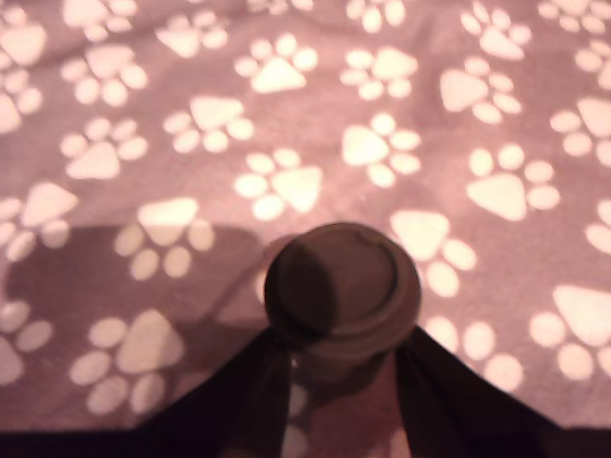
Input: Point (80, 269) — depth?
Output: 17.3 centimetres
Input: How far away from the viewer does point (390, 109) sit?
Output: 20.0 centimetres
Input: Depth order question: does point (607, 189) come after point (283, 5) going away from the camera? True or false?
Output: false
